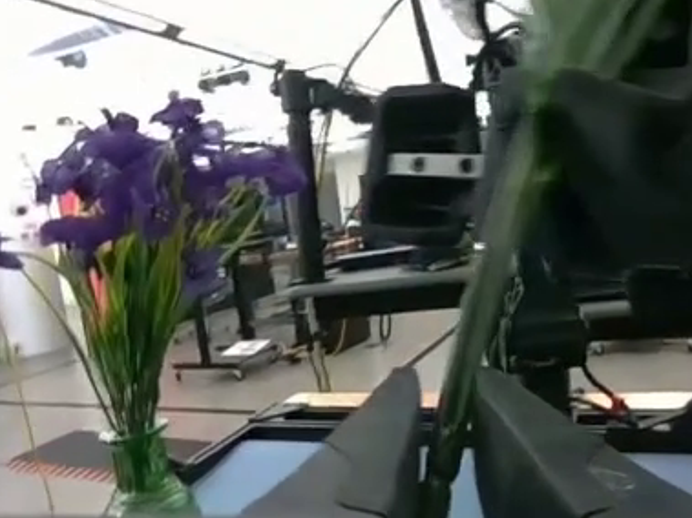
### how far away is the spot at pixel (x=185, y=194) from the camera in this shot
About 0.393 m

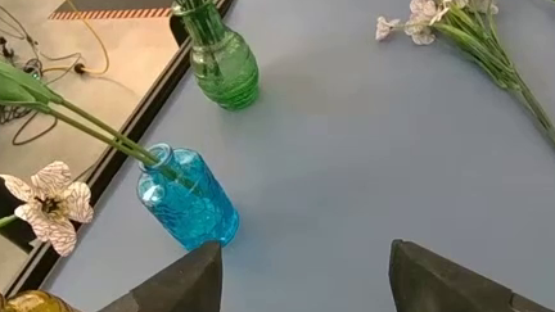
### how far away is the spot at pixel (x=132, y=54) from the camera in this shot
About 2.505 m

